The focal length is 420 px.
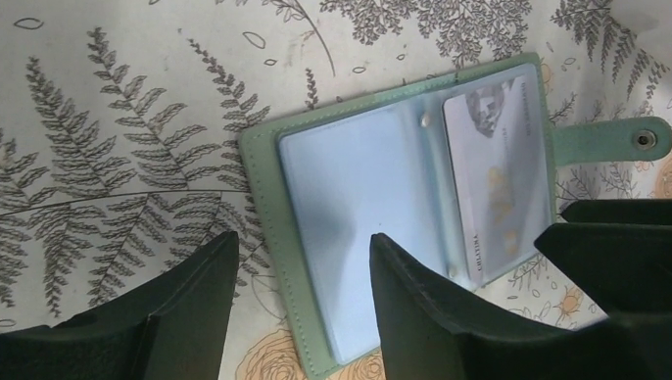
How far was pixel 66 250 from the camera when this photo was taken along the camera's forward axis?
12.4cm

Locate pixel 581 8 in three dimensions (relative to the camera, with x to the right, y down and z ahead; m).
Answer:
(0.130, -0.096, 0.229)

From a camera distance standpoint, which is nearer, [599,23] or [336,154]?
[336,154]

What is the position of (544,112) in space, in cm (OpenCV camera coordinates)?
(10.4, -3.9, 21.6)

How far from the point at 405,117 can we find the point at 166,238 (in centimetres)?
10.4

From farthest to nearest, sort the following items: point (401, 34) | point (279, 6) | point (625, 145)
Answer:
point (625, 145) > point (401, 34) > point (279, 6)

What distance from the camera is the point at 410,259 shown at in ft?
0.390

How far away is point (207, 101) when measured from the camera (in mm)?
140

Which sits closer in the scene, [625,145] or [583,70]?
[625,145]

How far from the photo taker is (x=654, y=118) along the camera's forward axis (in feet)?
0.657

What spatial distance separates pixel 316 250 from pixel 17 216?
97 mm

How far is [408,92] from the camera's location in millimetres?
179

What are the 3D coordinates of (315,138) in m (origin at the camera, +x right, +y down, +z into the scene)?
(-0.008, -0.019, 0.154)

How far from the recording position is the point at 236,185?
0.148 metres

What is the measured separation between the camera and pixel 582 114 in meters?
0.240

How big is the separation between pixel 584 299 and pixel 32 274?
0.282 m

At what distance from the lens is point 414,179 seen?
0.583 ft

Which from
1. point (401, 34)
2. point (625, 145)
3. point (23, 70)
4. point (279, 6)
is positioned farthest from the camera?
point (625, 145)

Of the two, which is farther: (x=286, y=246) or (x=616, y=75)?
(x=616, y=75)

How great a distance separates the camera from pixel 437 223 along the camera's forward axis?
0.185 meters

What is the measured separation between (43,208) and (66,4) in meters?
0.060

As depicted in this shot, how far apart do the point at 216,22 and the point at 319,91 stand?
4.4 cm

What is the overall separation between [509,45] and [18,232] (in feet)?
0.703
